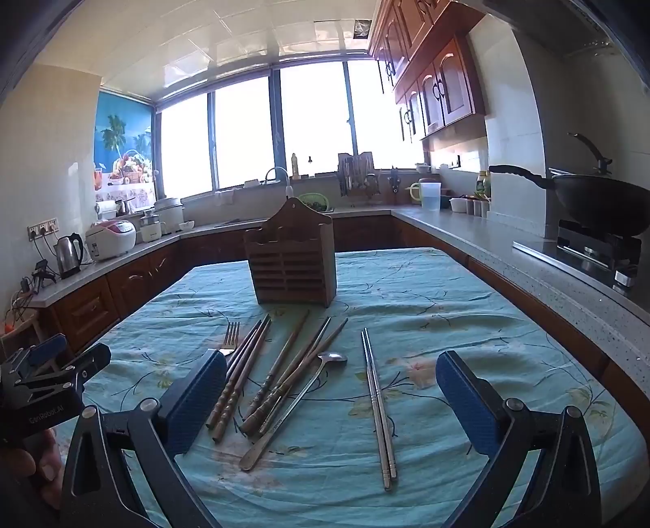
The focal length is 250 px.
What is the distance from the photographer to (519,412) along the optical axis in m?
0.052

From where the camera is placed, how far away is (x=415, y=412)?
187 mm

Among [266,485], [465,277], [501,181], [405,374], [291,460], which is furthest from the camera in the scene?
[501,181]

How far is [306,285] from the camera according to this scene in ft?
1.308

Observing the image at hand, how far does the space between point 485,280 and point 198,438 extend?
1.789 ft

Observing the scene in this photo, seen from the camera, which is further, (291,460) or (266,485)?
(291,460)

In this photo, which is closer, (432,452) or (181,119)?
(432,452)

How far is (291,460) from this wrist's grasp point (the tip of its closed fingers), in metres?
0.112

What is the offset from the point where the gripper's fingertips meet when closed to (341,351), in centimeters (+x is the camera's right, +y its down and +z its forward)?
(1.2, 5.1, 15.9)

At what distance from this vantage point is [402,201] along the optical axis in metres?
1.920

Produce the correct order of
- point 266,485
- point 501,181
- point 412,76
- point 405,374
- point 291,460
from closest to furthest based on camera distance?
point 266,485, point 291,460, point 405,374, point 501,181, point 412,76

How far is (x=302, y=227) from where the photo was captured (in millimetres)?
424

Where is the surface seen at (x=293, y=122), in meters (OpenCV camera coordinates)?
(-0.332, -1.427, 1.960)

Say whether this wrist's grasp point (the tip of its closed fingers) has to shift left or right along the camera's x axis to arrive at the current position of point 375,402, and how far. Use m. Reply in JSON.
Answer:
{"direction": "right", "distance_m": 0.040}

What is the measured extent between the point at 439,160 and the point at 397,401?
2154 millimetres

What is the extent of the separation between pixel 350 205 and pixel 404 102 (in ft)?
3.314

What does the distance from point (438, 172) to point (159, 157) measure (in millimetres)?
2728

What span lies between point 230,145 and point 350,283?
87.54 inches

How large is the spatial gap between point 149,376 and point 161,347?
0.223ft

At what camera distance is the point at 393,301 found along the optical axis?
39.3 centimetres

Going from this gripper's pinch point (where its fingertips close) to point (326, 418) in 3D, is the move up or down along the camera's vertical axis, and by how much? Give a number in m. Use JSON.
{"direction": "down", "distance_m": 0.087}

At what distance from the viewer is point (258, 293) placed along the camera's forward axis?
17.01 inches

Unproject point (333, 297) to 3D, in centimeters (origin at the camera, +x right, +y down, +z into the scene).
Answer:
(0.6, 3.3, 43.0)

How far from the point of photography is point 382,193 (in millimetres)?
1907

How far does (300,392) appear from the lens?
0.230 m

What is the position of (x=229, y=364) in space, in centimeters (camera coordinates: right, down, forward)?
(-12.1, 10.5, 27.3)

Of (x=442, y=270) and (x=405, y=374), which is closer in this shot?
(x=405, y=374)
